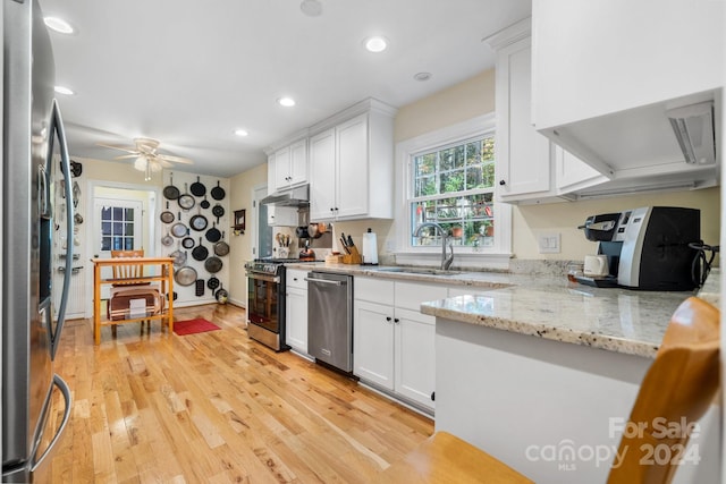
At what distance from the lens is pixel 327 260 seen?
11.1ft

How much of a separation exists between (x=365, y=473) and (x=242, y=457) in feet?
2.12

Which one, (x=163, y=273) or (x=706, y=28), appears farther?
(x=163, y=273)

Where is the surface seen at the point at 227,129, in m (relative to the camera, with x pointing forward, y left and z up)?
(3.69, 1.52, 1.26)

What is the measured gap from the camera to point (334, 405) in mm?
2232

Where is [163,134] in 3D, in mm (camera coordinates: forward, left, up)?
(3840, 2328, 1260)

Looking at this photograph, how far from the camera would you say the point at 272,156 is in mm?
4273

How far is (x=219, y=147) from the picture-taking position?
438 cm

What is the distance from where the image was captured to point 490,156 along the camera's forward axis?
2506mm

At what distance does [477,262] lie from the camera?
2.50m

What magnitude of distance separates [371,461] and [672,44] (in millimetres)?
1913

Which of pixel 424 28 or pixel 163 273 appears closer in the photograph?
pixel 424 28

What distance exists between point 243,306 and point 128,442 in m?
3.89

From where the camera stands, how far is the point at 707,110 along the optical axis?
0.74 metres

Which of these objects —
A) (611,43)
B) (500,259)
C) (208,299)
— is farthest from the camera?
(208,299)

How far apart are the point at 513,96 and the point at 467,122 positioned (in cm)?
57

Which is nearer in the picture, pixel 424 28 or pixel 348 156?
pixel 424 28

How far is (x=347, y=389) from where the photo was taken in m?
2.48

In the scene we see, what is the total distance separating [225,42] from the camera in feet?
6.93

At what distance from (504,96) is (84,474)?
302cm

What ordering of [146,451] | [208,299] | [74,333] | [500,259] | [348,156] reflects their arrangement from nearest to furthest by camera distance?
[146,451], [500,259], [348,156], [74,333], [208,299]

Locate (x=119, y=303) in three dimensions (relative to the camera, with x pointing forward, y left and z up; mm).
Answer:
(3908, 2896, -729)

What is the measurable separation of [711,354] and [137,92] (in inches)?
143
